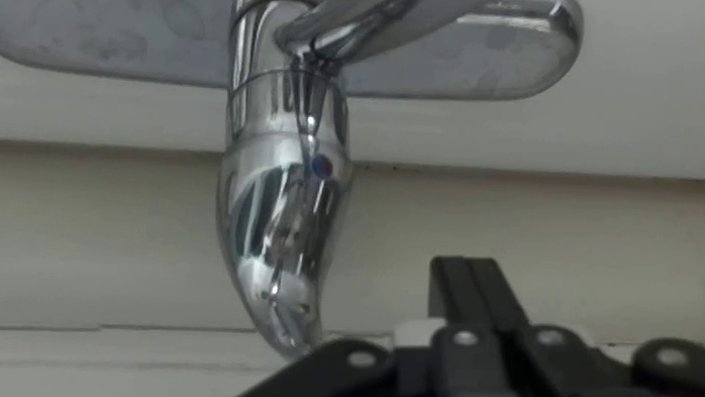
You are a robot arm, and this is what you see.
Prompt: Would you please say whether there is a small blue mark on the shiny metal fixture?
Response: Yes, there is.

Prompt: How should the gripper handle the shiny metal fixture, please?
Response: Touch it gently and avoid scraping its polished surface with the gripper.

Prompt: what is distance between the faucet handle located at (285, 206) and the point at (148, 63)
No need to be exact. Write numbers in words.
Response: thirteen centimetres

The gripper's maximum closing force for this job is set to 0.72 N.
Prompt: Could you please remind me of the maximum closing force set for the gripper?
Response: The maximum closing force is set to 0.72 N.

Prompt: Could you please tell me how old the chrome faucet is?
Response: I can't tell its age from the photo.

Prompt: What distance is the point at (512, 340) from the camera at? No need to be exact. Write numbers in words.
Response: thirteen centimetres

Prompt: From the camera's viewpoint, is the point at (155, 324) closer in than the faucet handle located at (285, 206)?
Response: no

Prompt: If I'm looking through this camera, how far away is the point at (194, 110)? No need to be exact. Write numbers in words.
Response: thirty-five centimetres

